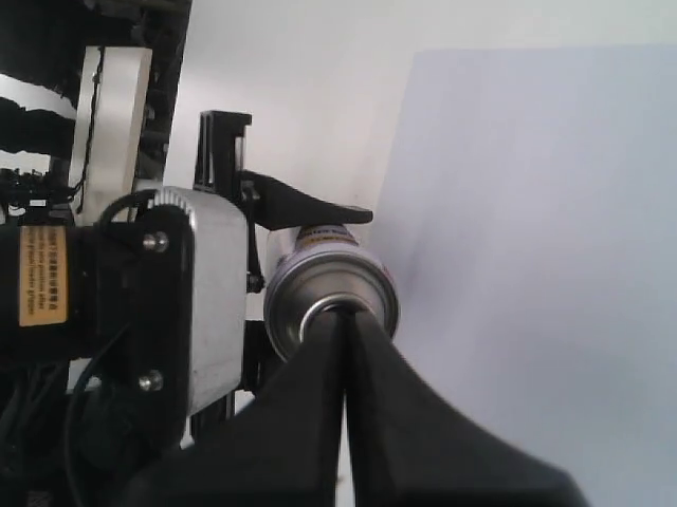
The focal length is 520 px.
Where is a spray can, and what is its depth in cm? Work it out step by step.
Pixel: (321, 271)
Endpoints: (265, 299), (386, 271)
Apparent size = sqrt((386 - 265)**2 + (299 - 271)**2) = 124 px
Real size ~ 5.8 cm
Depth = focal length * real size / apparent size = 520 * 5.8 / 124 = 24.3 cm
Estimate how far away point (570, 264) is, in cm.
23.7
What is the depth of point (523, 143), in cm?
26.5
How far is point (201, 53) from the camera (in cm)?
72.9
